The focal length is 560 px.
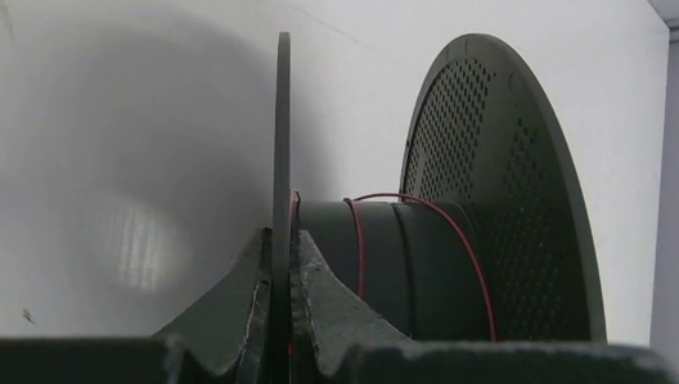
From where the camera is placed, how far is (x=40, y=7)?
207 millimetres

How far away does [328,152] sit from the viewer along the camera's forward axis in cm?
32.6

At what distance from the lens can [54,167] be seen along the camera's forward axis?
8.42 inches

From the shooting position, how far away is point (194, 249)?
262mm

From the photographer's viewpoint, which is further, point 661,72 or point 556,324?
point 661,72

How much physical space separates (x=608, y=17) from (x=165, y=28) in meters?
0.57

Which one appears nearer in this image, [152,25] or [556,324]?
[556,324]

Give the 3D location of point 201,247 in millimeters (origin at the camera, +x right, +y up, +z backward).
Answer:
(-67, -26, -265)

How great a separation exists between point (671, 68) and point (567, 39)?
371 mm

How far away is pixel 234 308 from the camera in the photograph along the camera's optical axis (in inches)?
3.50

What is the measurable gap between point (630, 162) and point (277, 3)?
57.1 centimetres

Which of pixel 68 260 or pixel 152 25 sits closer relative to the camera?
pixel 68 260

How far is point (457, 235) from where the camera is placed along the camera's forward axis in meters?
0.18

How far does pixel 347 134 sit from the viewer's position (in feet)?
1.11

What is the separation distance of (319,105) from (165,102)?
0.10m

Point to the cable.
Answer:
(475, 261)

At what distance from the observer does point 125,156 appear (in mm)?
235

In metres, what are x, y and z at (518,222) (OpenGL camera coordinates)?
(0.046, -0.008, -0.150)
